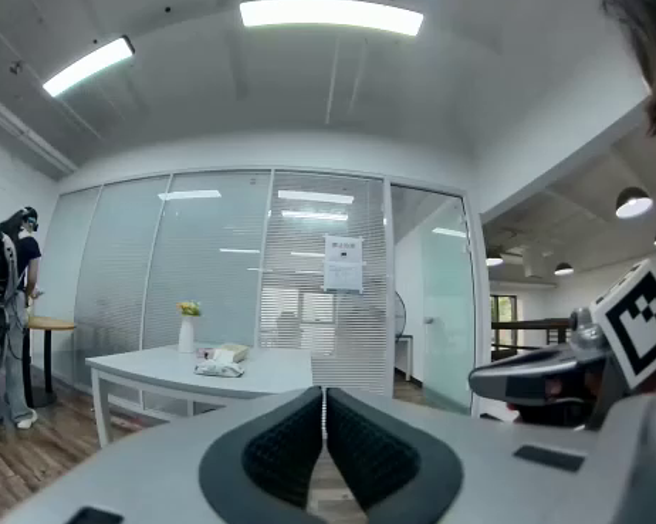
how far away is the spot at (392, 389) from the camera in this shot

1.62 m.

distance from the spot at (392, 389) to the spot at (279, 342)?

1.06 m.

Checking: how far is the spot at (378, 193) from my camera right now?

2.11 m.

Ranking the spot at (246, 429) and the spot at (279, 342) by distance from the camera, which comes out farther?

The spot at (279, 342).

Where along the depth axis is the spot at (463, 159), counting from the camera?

2.37 m.

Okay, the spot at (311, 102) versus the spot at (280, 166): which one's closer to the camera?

The spot at (280, 166).

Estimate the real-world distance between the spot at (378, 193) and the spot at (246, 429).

2.25 m.

